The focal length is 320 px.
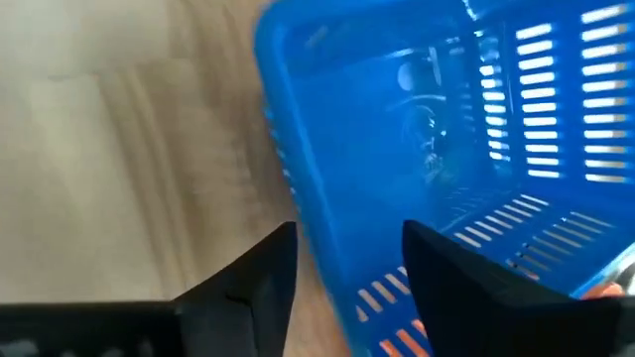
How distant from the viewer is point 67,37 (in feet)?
0.278

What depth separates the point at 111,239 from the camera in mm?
97

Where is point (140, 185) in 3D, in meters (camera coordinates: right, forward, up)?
(-0.056, 0.098, -0.002)

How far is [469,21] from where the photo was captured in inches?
5.99

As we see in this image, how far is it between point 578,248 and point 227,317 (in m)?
0.161

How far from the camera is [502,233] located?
0.159 m

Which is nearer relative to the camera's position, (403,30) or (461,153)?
(403,30)

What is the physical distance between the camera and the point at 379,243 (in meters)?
0.152

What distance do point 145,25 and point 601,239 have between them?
7.86 inches

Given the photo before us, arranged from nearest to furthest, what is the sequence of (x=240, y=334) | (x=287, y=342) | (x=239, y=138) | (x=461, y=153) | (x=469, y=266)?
1. (x=240, y=334)
2. (x=469, y=266)
3. (x=239, y=138)
4. (x=287, y=342)
5. (x=461, y=153)

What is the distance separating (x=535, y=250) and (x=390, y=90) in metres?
0.099

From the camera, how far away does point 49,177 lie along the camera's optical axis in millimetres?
88

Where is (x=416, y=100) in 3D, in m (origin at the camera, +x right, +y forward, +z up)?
(0.043, 0.150, 0.037)

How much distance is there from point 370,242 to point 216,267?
70 millimetres

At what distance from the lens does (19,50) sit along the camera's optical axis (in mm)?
81

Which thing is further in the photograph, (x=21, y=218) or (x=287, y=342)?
(x=287, y=342)

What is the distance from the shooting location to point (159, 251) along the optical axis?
0.338 feet

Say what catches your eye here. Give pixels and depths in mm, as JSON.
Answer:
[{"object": "blue basket", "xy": [437, 149], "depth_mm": 161}]
